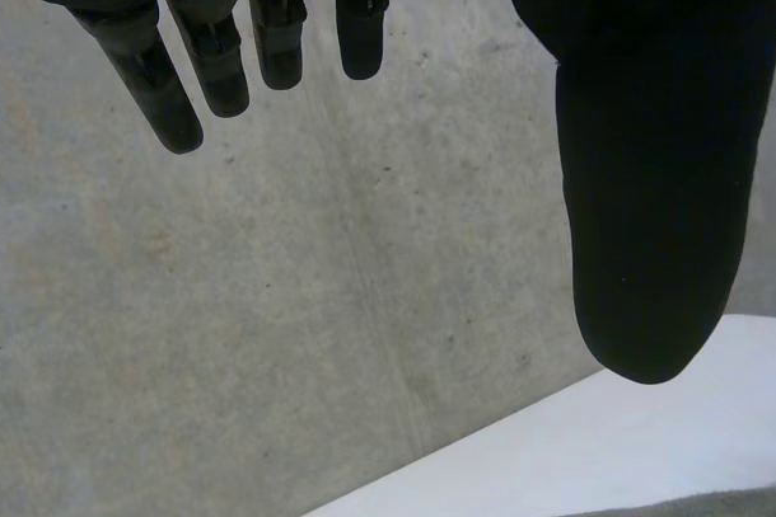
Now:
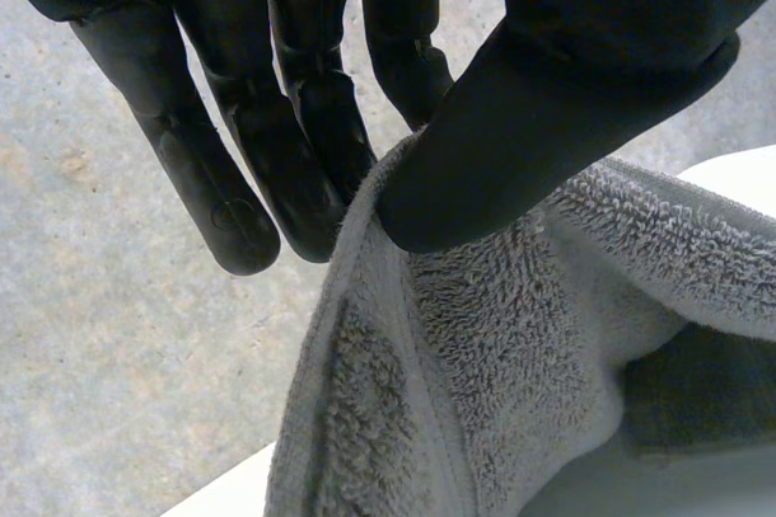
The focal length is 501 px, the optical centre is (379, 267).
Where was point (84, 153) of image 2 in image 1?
[169, 236]
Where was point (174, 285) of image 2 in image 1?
[224, 366]
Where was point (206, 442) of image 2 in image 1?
[223, 516]
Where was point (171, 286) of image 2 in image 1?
[220, 367]
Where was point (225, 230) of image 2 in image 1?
moved
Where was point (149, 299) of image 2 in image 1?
[199, 375]
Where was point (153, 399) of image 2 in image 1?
[183, 469]
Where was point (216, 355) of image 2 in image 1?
[248, 435]
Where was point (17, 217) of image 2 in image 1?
[99, 286]
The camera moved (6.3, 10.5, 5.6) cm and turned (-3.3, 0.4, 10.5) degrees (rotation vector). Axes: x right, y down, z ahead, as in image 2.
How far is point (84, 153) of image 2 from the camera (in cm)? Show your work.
Match in image 1: (169, 236)
Lens distortion: small
Without the rotation = (169, 236) rotated by (3.3, -0.4, -10.5) degrees = (159, 246)
Shift in y = 246 − 153 = 93 px
Pixels from centre = 246 − 267 = -21 px
Depth = (focal length × move down − pixels from centre × move ahead) ÷ shift = (501 × 10.5 − (-21) × 5.6) ÷ 93 = (5260.5 − (-117.6)) ÷ 93 = 5378.1 ÷ 93 = 57.8 cm
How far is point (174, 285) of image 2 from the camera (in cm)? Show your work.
Match in image 1: (224, 366)
Lens distortion: small
Without the rotation = (224, 366) rotated by (3.3, -0.4, -10.5) degrees = (240, 363)
Shift in y = 363 − 285 = 78 px
Pixels from centre = 363 − 267 = 96 px
Depth = (focal length × move down − pixels from centre × move ahead) ÷ shift = (501 × 10.5 − 96 × 5.6) ÷ 78 = (5260.5 − 537.6) ÷ 78 = 4722.9 ÷ 78 = 60.5 cm
